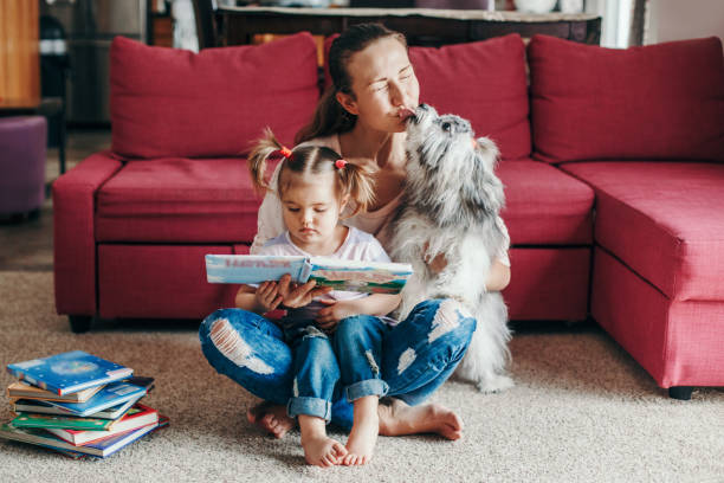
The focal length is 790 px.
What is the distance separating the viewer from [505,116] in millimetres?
2668

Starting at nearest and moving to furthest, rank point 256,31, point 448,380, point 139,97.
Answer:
point 448,380 < point 139,97 < point 256,31

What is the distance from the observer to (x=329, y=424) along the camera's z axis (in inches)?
68.0

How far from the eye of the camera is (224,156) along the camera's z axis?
2699mm

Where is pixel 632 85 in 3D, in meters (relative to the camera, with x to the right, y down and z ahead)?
(0.92, -0.53, 2.66)

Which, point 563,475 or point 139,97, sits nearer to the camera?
point 563,475

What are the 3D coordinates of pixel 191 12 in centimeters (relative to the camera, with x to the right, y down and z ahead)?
(-149, -199, 684)

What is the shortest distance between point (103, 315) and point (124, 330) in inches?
3.2

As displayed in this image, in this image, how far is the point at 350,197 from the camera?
173 centimetres

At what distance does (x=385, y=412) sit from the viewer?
5.48 ft

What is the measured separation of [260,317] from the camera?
1626 millimetres

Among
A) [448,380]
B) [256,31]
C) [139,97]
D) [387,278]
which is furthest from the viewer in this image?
[256,31]

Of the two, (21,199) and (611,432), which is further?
(21,199)

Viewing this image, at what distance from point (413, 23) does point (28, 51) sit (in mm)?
4514

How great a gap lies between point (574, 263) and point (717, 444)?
2.41ft

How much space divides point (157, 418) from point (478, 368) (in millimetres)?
760

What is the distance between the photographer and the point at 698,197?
211 centimetres

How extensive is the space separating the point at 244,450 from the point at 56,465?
0.36 meters

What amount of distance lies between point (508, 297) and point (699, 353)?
1.91ft

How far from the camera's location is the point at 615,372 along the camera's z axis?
6.69ft

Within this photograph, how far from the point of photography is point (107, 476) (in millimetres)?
1489

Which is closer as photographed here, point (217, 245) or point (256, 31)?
point (217, 245)

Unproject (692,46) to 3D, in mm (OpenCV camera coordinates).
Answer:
(1148, -676, 2729)
